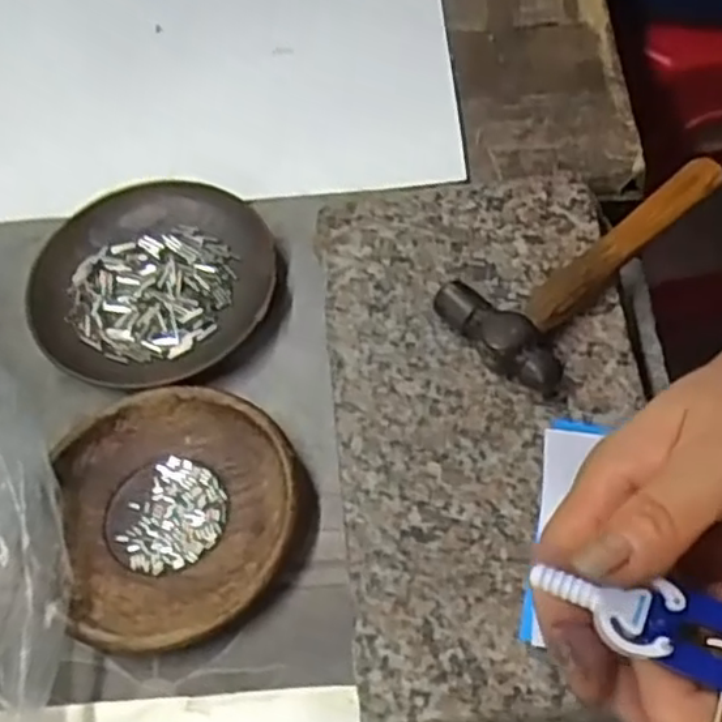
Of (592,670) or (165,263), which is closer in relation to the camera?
(592,670)

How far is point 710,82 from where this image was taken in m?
0.695

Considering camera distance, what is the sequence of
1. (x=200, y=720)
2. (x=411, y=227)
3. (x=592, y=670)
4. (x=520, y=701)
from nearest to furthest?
1. (x=592, y=670)
2. (x=520, y=701)
3. (x=200, y=720)
4. (x=411, y=227)

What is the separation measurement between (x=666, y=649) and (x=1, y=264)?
1.217 feet

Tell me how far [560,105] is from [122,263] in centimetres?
25.4

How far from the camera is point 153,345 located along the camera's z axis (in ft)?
1.338

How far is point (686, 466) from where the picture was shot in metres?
0.239

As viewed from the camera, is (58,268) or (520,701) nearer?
(520,701)

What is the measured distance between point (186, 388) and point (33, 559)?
0.095m

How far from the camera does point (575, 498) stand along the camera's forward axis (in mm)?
263

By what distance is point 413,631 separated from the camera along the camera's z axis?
1.019 ft

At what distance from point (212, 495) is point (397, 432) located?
0.281 ft

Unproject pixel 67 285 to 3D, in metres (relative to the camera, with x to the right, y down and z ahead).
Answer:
(-0.143, -0.037, 0.428)

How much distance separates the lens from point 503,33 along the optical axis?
0.507 metres

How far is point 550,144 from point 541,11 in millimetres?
110

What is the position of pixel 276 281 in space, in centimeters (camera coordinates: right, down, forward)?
(-4.0, -3.8, 41.4)

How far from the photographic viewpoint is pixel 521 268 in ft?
1.263

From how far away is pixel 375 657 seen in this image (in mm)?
308

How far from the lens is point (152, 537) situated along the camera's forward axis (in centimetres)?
36.2

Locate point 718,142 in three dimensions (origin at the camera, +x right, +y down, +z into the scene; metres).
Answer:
(0.330, -0.200, 0.748)

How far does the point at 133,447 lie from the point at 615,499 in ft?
0.728

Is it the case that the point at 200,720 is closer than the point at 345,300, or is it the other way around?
the point at 200,720

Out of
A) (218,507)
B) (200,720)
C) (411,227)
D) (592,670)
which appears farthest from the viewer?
(411,227)
